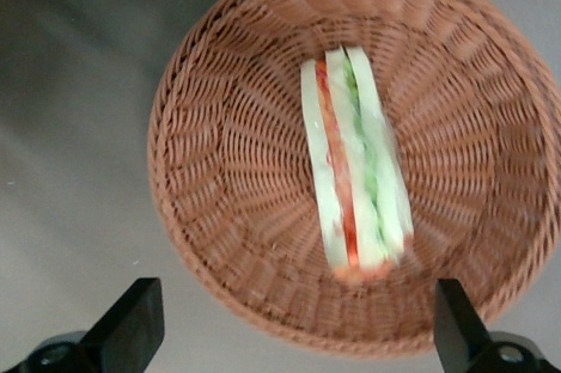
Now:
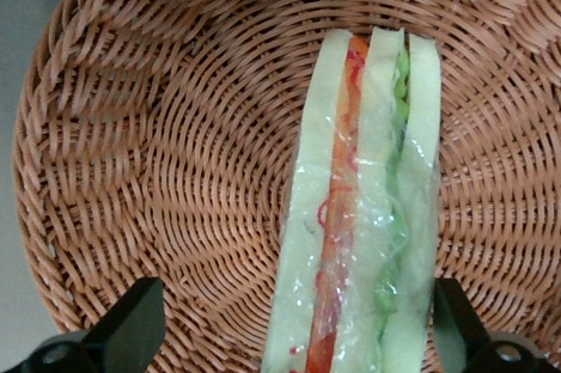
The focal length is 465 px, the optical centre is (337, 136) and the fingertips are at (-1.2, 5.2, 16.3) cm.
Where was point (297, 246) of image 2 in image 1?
[320, 177]
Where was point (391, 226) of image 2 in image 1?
[365, 152]
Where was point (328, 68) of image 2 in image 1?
[308, 84]
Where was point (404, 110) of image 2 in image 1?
[355, 92]
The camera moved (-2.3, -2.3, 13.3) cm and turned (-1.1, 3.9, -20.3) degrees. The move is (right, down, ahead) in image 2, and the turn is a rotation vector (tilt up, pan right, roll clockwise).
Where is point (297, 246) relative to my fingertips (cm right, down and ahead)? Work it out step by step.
Same point in image 1: (320, 177)
Lens distortion: small
With the camera's turn undone = (320, 177) rotated by (1.1, -3.9, 20.3) degrees = (277, 154)
Shift in y = 154 − 246 = -92 px
Pixels from centre = 154 − 136 = 18 px
Depth = (focal length × move down − pixels from centre × move ahead) ÷ shift = (465 × (-2.3) − 18 × 13.3) ÷ (-92) = (-1069.5 − 239.4) ÷ (-92) = -1308.9 ÷ (-92) = 14.2 cm
Right of the camera = (x − centre x) × depth ÷ focal length = (297 − 337) × 14.2 ÷ 465 = -1.2 cm
Down from the camera = (y − centre y) × depth ÷ focal length = (246 − 136) × 14.2 ÷ 465 = 3.4 cm
Offset = (right, down, depth) − fingertips = (-1.2, 3.4, 14.2) − (-1.2, 5.2, 16.3) = (0.0, -1.8, -2.1) cm
Would the fingertips close on that exact spot? no
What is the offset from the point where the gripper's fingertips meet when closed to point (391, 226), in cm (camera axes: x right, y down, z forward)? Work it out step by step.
Same point in image 1: (365, 152)
Lens distortion: small
With the camera's turn undone = (365, 152) rotated by (1.1, -3.9, 20.3) degrees = (328, 146)
Shift in y = 146 − 226 = -80 px
Pixels from centre = 146 − 136 = 10 px
Depth = (focal length × move down − pixels from centre × move ahead) ÷ shift = (465 × (-2.3) − 10 × 13.3) ÷ (-80) = (-1069.5 − 133) ÷ (-80) = -1202.5 ÷ (-80) = 15.0 cm
Right of the camera = (x − centre x) × depth ÷ focal length = (391 − 337) × 15.0 ÷ 465 = 1.7 cm
Down from the camera = (y − centre y) × depth ÷ focal length = (226 − 136) × 15.0 ÷ 465 = 2.9 cm
Offset = (right, down, depth) − fingertips = (1.7, 2.9, 15.0) − (-1.2, 5.2, 16.3) = (2.9, -2.3, -1.3) cm
Would the fingertips close on that exact spot? no
